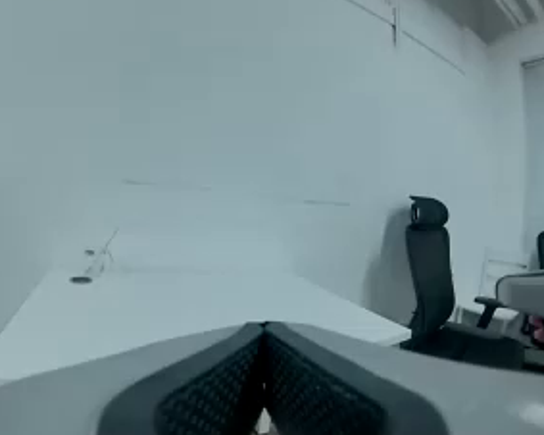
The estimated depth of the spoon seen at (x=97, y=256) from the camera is 82.3 cm.
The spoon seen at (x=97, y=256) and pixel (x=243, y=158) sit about 62.7 cm from each other.
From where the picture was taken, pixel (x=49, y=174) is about 80.8 cm away.
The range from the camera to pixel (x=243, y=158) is 111.3 cm.
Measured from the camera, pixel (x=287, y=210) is 122.2 cm away.
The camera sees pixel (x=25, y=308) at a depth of 53.7 cm.
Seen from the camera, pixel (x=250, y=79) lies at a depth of 109.6 cm.
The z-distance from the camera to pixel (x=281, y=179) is 119.6 cm.
